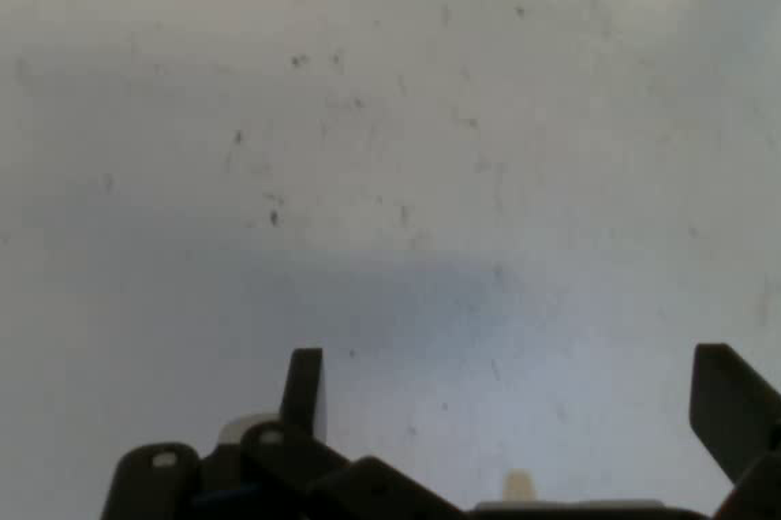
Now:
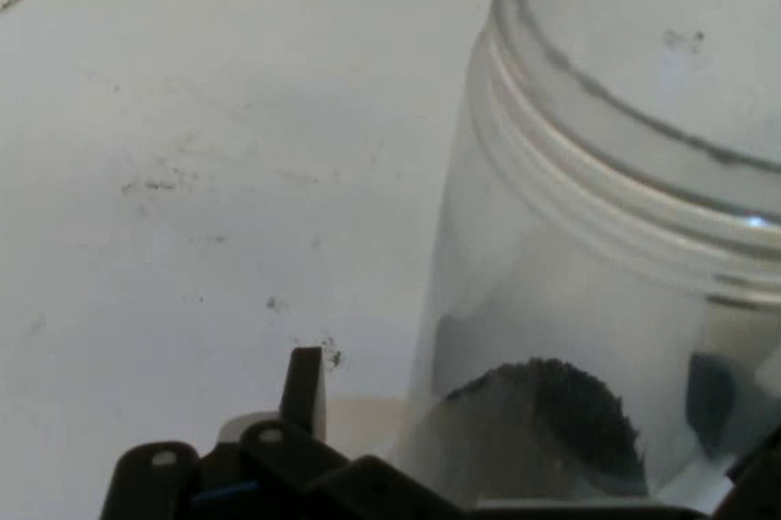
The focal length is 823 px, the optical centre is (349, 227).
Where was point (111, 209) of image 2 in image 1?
out of view
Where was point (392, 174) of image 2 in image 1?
out of view
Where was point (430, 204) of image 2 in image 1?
out of view
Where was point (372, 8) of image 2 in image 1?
out of view
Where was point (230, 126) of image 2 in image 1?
out of view
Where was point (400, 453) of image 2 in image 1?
out of view
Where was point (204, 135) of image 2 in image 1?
out of view
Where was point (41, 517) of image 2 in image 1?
out of view
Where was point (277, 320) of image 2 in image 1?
out of view
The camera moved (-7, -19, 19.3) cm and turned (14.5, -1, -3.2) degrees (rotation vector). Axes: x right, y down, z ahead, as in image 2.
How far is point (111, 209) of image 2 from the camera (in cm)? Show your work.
Same point in image 1: out of view, so can't triangulate
Estimated depth: about 29.9 cm
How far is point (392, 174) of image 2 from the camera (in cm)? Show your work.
Same point in image 1: out of view, so can't triangulate
Estimated depth: about 31.1 cm
